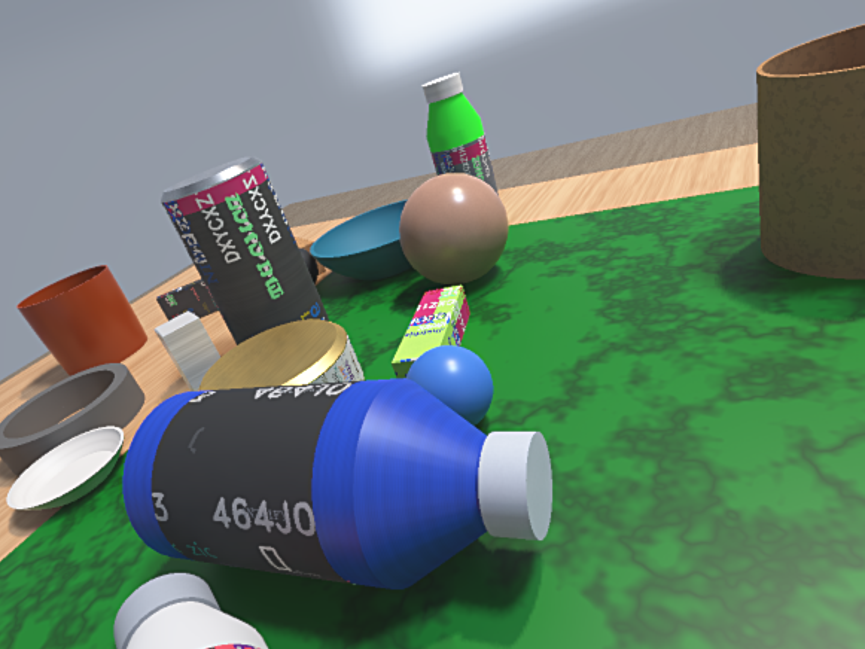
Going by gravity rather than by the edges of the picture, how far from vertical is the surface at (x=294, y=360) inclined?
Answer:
90°
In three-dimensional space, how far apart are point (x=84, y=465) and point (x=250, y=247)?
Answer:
163 millimeters
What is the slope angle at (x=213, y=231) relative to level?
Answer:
90°
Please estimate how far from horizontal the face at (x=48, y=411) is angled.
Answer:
90°
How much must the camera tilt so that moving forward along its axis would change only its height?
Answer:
64°
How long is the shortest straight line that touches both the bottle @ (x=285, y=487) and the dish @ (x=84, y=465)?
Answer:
104 millimeters
